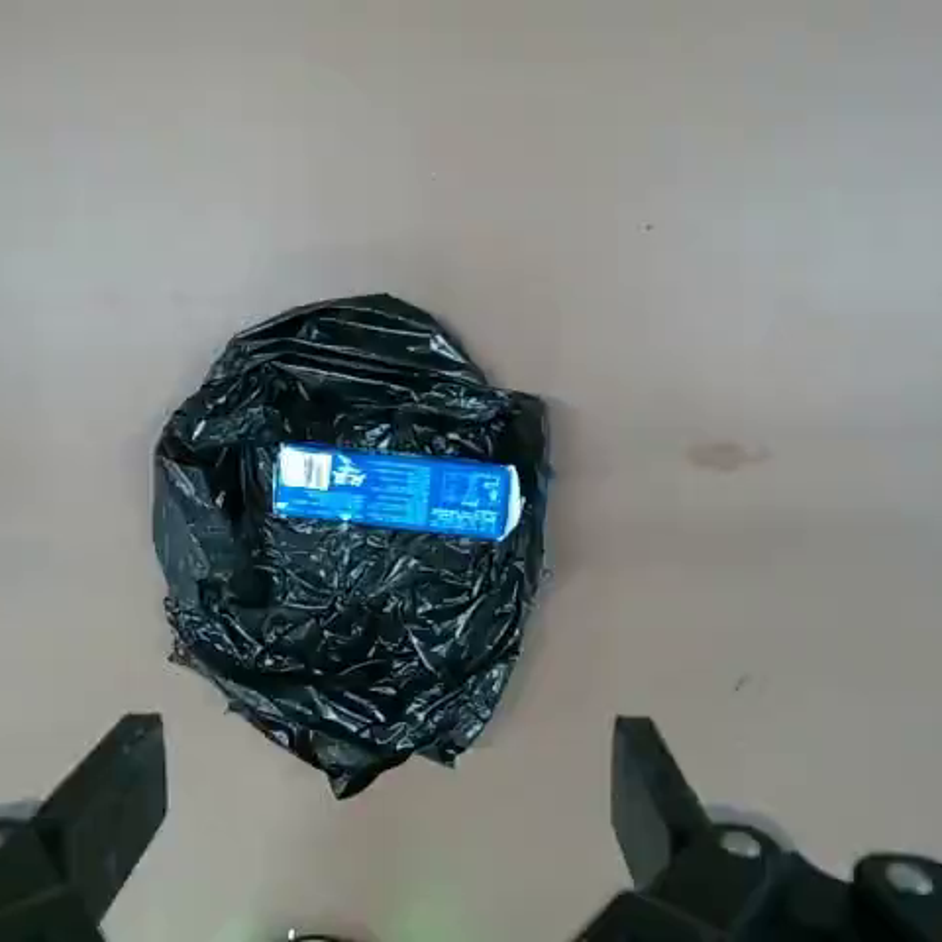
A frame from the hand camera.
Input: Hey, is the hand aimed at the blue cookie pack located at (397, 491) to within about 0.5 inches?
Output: No
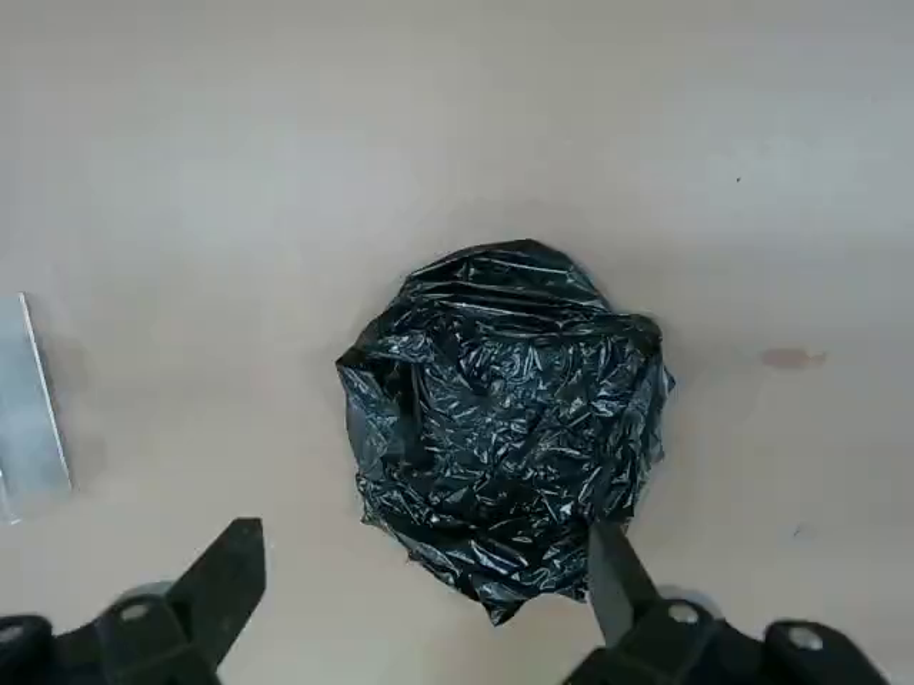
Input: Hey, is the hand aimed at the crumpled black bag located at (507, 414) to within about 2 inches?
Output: No
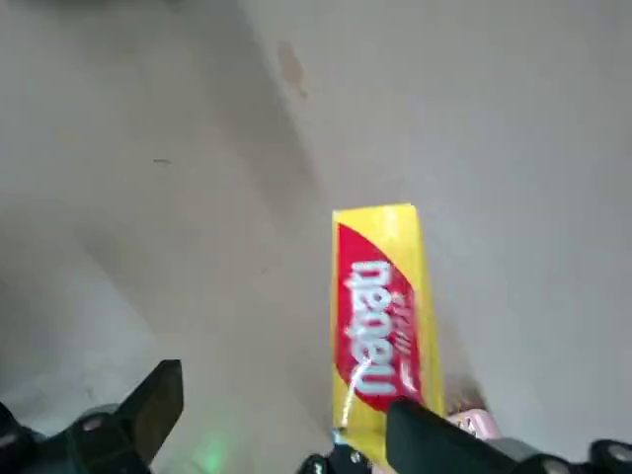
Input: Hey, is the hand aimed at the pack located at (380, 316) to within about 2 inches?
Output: Yes
